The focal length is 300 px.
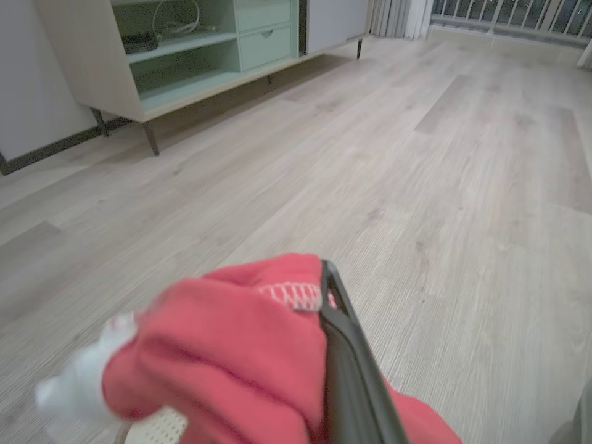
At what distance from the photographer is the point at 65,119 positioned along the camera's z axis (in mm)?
1243

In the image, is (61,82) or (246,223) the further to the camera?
(61,82)

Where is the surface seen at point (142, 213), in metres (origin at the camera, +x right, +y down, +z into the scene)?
(-0.481, -0.027, 0.986)

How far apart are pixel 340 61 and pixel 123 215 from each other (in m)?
2.12

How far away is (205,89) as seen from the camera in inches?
51.49

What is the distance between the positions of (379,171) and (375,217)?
29.5 cm

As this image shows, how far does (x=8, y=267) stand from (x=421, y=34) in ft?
12.48

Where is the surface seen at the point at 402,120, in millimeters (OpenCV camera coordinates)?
(554, -521, 1562)

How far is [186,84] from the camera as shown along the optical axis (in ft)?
4.42

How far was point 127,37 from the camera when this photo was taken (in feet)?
3.77

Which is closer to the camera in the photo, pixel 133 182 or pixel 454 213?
pixel 454 213

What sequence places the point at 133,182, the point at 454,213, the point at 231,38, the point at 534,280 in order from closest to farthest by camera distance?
the point at 534,280
the point at 454,213
the point at 133,182
the point at 231,38

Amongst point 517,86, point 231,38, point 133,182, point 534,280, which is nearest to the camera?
point 534,280

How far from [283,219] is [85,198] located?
2.237 feet

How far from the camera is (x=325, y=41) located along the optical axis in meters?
1.90

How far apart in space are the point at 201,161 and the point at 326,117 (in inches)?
27.37

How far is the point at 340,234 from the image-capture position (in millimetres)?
899

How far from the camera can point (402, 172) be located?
1.17m

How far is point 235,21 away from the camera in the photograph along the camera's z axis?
1300 millimetres

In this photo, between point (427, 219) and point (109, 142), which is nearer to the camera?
point (427, 219)

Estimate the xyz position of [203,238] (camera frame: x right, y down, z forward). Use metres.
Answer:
(-0.262, 0.048, 0.893)

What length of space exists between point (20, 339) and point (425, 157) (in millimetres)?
1382

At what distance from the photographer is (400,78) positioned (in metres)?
2.14
